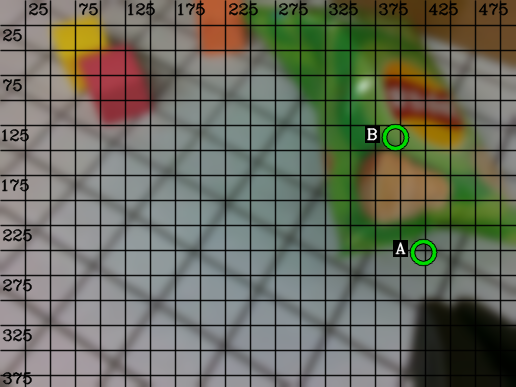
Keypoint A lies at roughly 308 millimetres from the camera.
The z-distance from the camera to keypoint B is 259 millimetres.
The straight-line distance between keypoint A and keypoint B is 88 millimetres.
